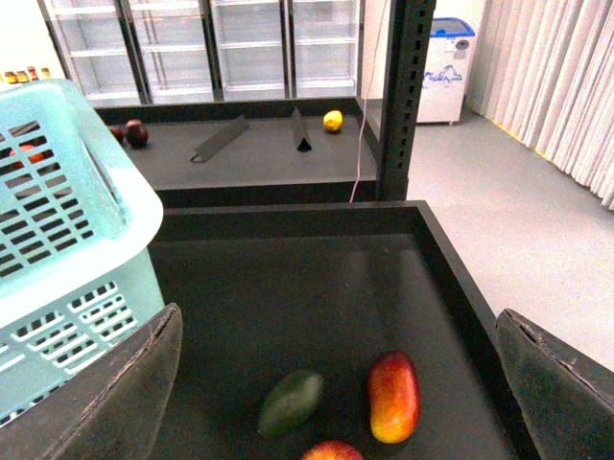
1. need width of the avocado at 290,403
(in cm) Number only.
5.5
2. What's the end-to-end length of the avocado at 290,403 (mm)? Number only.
99
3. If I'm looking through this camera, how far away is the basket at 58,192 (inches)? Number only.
17.0
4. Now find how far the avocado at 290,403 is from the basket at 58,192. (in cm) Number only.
36.7
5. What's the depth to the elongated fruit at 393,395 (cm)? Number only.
46.3
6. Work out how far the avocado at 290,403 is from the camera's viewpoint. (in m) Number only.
0.460
